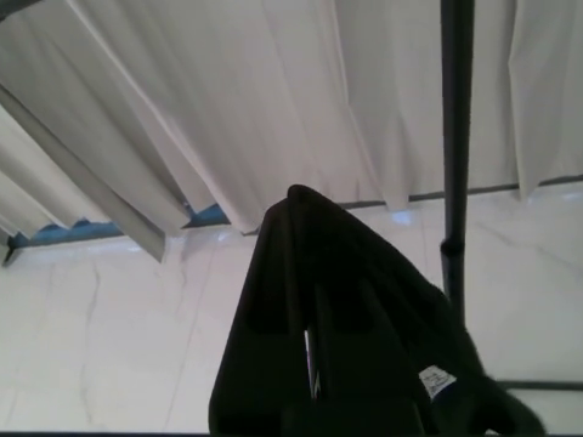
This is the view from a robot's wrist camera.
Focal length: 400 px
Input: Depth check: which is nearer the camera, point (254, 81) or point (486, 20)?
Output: Point (486, 20)
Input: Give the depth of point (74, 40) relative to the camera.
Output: 105.6 cm
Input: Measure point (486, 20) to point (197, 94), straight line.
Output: 76.8 cm
